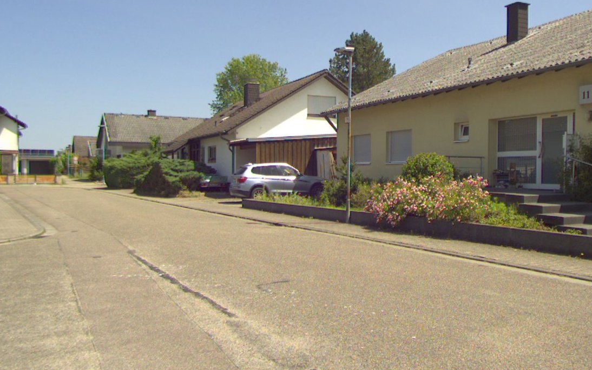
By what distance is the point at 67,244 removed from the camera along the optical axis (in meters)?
10.2

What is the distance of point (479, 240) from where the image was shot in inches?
428

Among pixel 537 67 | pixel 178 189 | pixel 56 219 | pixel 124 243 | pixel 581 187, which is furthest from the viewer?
pixel 178 189

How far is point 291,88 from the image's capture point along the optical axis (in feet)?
98.1

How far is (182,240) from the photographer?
1055 centimetres

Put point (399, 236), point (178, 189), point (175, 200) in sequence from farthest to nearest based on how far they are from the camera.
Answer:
1. point (178, 189)
2. point (175, 200)
3. point (399, 236)

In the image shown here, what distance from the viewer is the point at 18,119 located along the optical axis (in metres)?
53.9

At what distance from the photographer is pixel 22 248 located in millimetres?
9508

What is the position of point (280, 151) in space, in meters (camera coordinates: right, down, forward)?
(-0.80, -1.60, 26.75)

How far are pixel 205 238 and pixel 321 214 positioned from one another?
5863 millimetres

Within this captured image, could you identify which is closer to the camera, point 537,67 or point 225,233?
point 225,233

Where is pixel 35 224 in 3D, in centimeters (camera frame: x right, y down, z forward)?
(-640, 94, 1329)

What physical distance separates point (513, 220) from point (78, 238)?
8881 millimetres

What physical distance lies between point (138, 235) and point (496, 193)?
324 inches

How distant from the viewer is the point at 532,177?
48.7ft

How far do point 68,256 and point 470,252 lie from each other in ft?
22.7

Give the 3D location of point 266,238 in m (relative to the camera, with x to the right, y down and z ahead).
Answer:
(-0.59, 1.04, 10.74)

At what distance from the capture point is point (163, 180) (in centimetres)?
2924

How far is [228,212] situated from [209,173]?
11.6 metres

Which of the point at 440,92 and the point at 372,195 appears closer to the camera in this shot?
the point at 372,195

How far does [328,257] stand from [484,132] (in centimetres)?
948

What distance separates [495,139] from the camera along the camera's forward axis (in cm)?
1629
